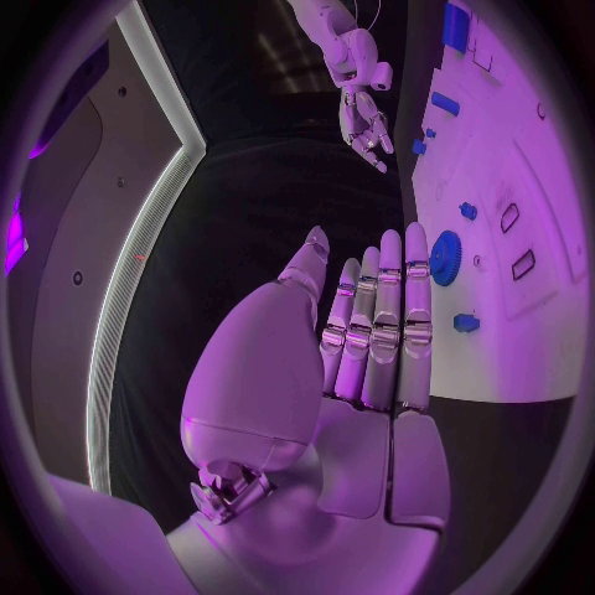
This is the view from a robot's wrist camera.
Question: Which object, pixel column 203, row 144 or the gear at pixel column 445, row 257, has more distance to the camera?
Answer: pixel column 203, row 144

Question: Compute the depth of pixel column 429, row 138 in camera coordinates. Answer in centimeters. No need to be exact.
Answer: 19

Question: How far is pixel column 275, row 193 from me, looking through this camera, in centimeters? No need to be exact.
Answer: 77

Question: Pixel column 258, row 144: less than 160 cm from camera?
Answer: yes

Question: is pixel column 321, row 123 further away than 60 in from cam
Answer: no

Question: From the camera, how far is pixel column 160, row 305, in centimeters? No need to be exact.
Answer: 75

